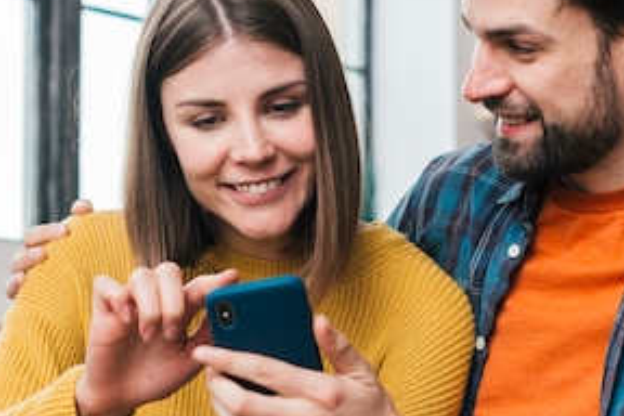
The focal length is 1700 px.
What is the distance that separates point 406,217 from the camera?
1.89m

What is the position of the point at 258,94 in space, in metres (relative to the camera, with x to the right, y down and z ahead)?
(-0.05, -0.11, 1.65)

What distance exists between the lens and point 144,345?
56.9 inches

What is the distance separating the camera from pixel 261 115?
65.4 inches

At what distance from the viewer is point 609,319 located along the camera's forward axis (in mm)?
1628

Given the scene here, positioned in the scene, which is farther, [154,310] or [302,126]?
[302,126]

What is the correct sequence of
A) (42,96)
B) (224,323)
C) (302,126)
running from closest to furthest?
(224,323)
(302,126)
(42,96)

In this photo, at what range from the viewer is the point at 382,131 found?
541cm

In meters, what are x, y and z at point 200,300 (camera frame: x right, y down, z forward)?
(-0.09, 0.08, 1.41)

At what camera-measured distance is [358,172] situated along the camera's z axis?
5.61ft

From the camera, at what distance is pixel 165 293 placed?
1403 millimetres

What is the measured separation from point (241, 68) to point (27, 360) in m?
0.35

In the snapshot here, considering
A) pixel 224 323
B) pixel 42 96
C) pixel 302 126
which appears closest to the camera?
pixel 224 323

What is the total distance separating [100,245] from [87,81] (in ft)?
9.17

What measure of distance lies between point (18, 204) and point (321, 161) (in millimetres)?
2704

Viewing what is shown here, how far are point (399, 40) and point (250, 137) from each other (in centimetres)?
384

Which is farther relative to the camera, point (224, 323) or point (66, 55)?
point (66, 55)

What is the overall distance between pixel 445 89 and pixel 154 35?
363 cm

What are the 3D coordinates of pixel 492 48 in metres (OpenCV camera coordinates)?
(0.19, -0.16, 1.76)

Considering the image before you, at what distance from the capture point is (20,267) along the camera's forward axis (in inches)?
68.3

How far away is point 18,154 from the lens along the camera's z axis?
14.0 feet

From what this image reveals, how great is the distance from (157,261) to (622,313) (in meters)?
0.46
